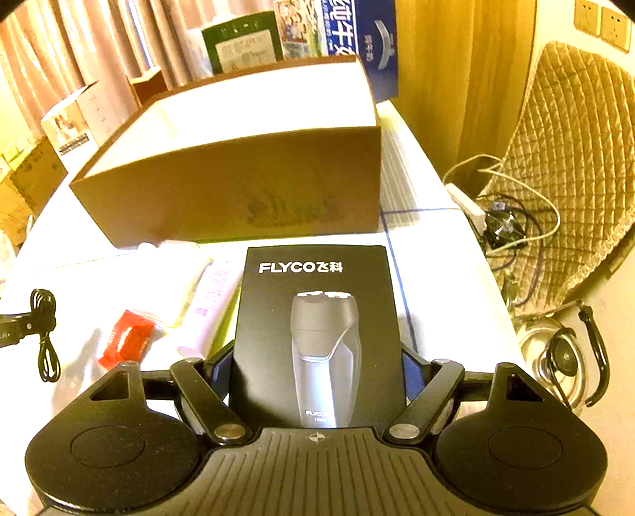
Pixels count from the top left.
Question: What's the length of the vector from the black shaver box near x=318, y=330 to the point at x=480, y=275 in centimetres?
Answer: 20

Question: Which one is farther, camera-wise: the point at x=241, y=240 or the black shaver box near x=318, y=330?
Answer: point at x=241, y=240

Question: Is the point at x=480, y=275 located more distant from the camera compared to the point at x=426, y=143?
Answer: nope

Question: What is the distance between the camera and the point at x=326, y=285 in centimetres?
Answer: 13

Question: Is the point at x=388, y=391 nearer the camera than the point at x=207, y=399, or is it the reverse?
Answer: point at x=207, y=399

